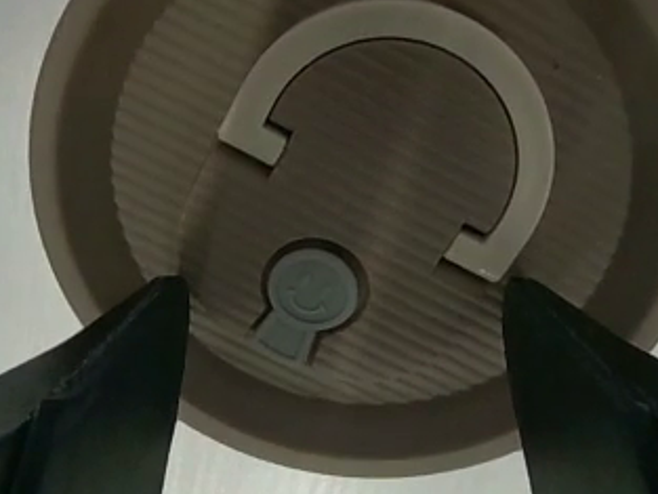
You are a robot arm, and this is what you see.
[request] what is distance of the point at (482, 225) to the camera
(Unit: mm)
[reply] 141mm
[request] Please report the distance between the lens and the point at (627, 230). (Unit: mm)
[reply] 141mm
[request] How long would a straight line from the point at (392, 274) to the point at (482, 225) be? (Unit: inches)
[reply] 0.7in
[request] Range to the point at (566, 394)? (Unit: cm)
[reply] 11.0cm
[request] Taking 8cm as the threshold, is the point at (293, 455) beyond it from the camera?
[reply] Yes
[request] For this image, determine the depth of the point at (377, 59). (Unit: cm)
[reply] 13.2cm
